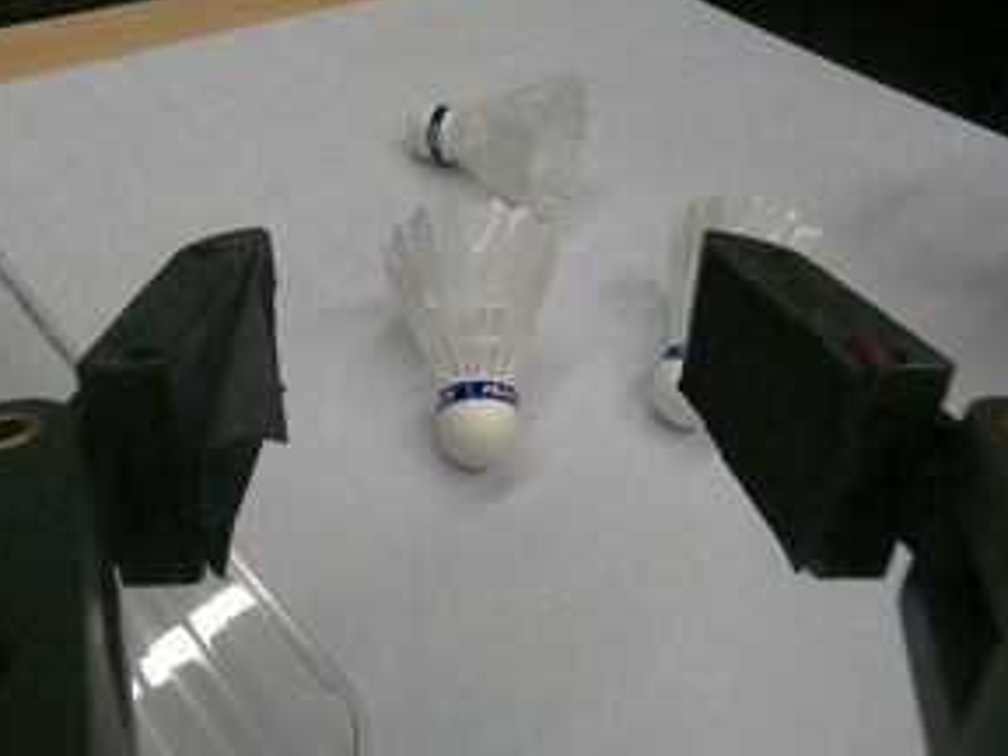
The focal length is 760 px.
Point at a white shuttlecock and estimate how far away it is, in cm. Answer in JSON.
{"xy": [474, 253], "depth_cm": 23.9}
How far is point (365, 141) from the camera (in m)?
0.369
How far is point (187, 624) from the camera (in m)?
0.194
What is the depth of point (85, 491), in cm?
6.4
